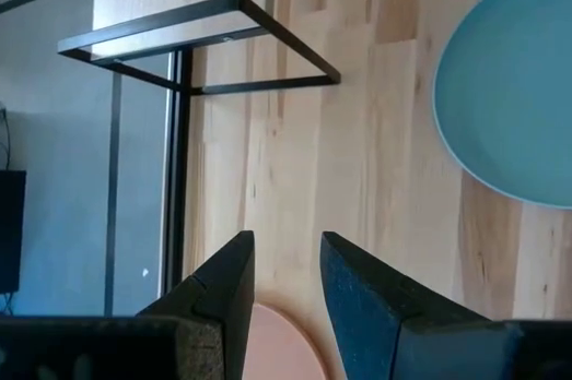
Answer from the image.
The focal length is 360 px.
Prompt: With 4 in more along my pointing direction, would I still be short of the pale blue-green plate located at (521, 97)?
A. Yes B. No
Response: A. Yes

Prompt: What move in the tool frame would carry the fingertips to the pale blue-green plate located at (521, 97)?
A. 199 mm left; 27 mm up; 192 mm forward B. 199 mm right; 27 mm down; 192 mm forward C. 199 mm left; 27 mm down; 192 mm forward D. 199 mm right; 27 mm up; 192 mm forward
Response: D. 199 mm right; 27 mm up; 192 mm forward

